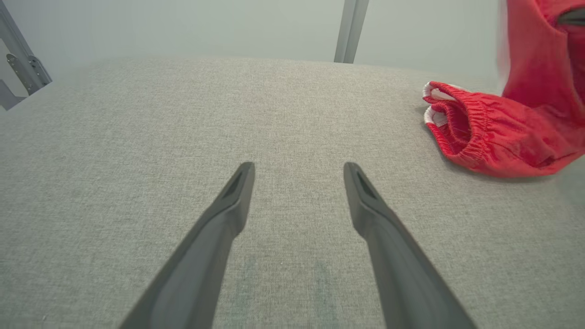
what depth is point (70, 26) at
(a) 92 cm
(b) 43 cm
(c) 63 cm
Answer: (c)
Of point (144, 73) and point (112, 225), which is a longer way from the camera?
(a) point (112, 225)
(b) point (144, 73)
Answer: (b)
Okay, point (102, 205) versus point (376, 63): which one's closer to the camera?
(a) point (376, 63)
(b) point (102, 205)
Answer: (b)
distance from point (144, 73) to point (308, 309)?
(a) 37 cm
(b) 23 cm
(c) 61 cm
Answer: (a)
